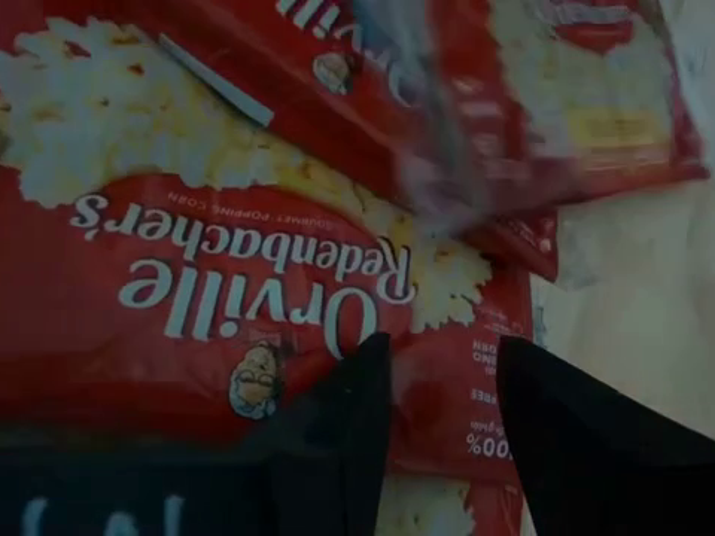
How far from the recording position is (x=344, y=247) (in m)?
0.121

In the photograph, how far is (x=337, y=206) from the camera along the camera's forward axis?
0.406ft

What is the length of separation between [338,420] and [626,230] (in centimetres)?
17.2

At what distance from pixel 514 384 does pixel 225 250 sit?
0.068 m

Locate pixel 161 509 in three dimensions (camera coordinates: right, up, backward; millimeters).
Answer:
(-14, -18, -36)

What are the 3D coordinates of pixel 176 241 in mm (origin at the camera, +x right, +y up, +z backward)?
(-39, 6, -108)

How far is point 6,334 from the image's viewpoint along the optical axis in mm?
94

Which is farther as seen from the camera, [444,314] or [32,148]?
[444,314]

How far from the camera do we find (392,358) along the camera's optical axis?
12.0 centimetres

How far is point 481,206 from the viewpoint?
0.136 m

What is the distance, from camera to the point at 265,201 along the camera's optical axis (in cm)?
11.7

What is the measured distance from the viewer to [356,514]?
0.068 metres

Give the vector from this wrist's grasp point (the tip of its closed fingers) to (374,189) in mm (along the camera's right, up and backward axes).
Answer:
(-16, 41, -22)

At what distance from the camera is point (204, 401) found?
10.1cm

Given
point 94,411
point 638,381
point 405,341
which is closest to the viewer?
point 94,411

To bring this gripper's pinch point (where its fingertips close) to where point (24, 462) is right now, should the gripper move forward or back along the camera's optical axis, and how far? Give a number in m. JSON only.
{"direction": "back", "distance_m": 0.071}

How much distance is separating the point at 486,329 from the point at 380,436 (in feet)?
0.194

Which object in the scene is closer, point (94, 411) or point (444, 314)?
point (94, 411)

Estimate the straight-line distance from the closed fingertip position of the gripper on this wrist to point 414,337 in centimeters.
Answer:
1.8

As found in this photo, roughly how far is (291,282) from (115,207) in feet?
0.130

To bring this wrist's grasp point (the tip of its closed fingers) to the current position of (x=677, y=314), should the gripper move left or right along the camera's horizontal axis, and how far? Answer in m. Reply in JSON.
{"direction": "right", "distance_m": 0.119}

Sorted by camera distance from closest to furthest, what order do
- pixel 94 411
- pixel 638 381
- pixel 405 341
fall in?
pixel 94 411 → pixel 405 341 → pixel 638 381

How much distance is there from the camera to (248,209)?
0.115 meters

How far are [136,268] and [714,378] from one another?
236mm

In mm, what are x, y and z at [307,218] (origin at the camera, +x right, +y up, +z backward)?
(-12, 12, -119)
